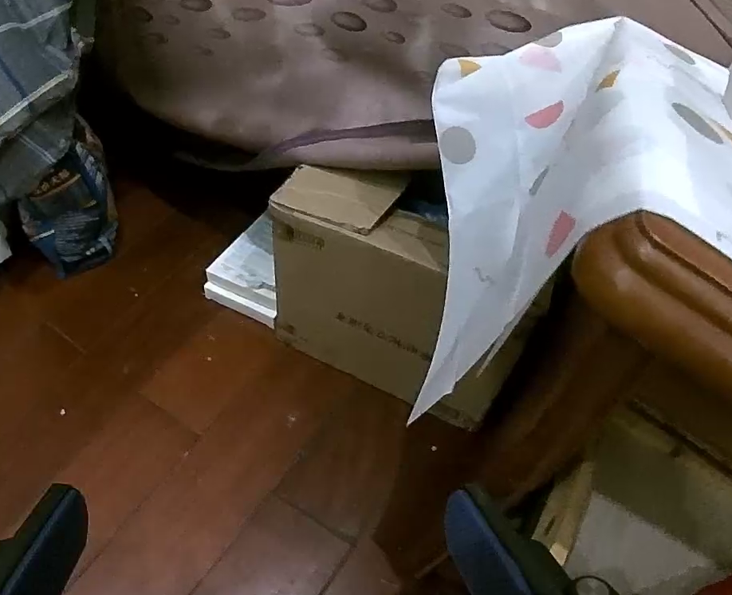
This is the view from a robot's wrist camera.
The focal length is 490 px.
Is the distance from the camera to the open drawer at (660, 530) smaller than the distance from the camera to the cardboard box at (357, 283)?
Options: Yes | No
Yes

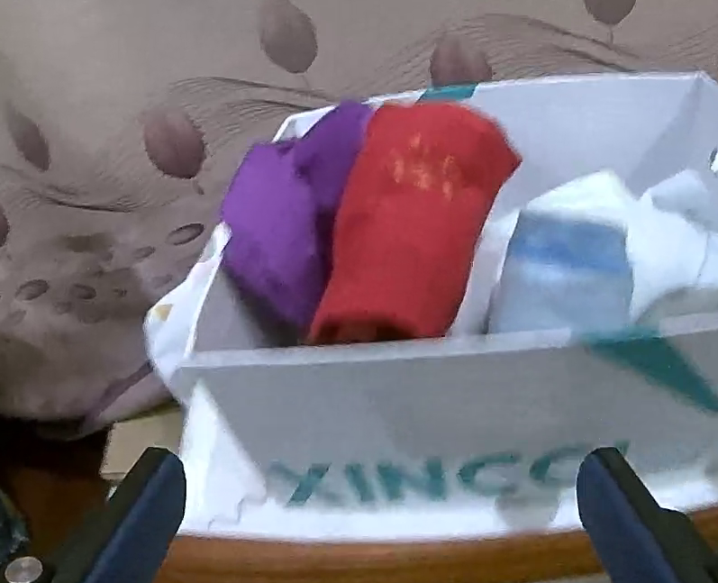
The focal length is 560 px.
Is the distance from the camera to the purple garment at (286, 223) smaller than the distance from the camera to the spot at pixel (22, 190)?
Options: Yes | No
Yes

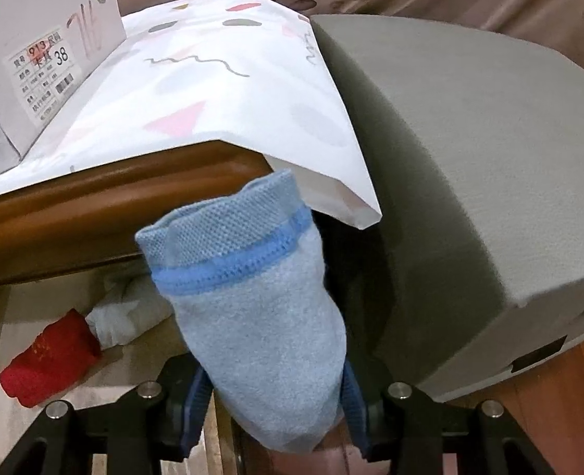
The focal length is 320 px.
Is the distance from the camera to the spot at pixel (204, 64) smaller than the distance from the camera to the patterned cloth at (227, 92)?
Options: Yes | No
No

